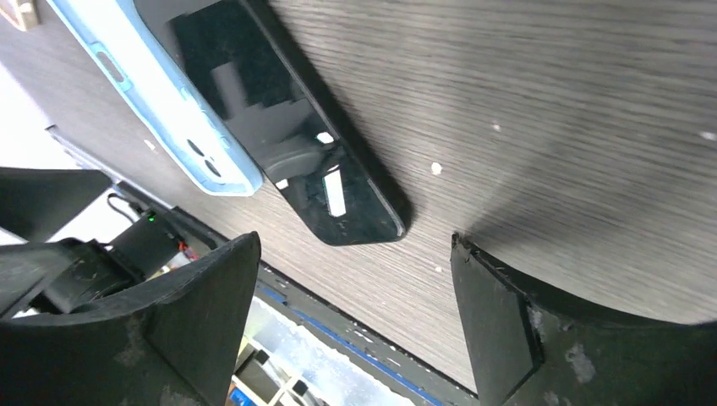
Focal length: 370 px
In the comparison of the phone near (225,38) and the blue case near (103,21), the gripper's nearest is the phone.
